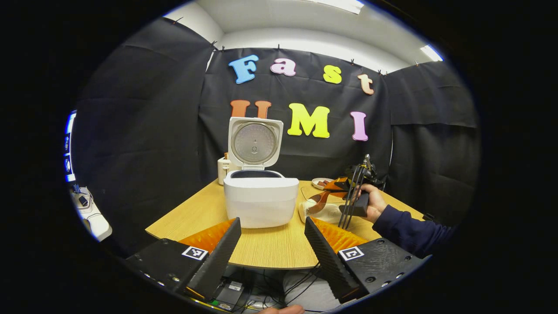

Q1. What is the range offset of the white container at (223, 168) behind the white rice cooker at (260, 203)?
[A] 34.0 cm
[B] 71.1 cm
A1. A

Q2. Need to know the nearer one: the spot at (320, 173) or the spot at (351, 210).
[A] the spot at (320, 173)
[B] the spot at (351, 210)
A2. B

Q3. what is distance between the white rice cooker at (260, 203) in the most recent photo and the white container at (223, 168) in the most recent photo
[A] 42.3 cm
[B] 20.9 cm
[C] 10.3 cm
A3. A

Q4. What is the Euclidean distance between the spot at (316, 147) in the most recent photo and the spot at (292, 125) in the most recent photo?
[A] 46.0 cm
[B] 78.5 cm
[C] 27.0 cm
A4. C

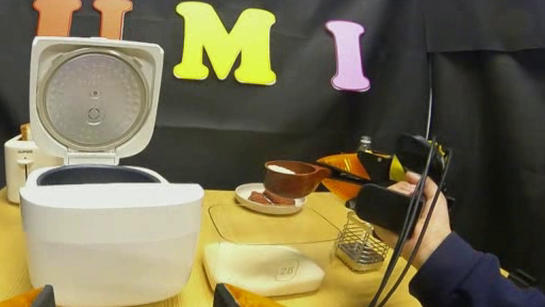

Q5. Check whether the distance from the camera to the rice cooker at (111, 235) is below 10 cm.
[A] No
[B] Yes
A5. A

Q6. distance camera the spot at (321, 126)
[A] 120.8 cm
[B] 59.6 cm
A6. A

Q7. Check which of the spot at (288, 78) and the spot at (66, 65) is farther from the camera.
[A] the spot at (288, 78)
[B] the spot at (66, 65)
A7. A

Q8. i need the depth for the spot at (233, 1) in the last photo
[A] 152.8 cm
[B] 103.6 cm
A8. B

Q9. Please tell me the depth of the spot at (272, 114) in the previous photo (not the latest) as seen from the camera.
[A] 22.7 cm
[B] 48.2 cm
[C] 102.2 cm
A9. C

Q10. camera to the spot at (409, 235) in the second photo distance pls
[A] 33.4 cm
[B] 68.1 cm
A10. A

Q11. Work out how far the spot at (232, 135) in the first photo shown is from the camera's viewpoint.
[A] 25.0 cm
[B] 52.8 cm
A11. B

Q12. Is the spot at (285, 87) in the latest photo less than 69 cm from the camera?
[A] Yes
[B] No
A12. B

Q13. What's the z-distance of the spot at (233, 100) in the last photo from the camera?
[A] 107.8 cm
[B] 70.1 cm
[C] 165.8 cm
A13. A

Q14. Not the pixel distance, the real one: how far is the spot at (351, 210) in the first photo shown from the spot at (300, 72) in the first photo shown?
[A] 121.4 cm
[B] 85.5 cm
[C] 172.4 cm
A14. A

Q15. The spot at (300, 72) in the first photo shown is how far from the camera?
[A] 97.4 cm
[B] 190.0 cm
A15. A

